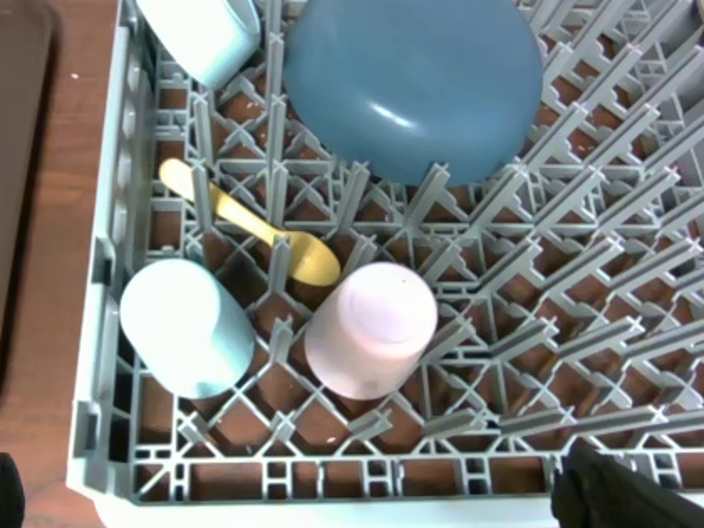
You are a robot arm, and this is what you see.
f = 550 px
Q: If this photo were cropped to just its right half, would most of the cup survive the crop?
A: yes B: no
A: B: no
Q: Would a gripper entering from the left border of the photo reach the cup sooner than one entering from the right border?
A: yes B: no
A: A: yes
